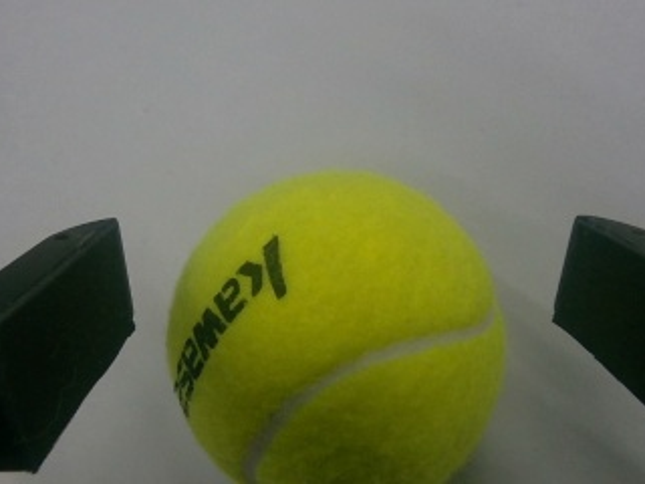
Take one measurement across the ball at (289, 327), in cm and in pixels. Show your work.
True size ≈ 5.9 cm
Opposite edges: (170, 327), (502, 327)
Size in the image = 502 - 170 = 332 px
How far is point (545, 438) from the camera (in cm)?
10.4
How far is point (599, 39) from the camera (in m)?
0.140
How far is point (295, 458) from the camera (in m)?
0.064
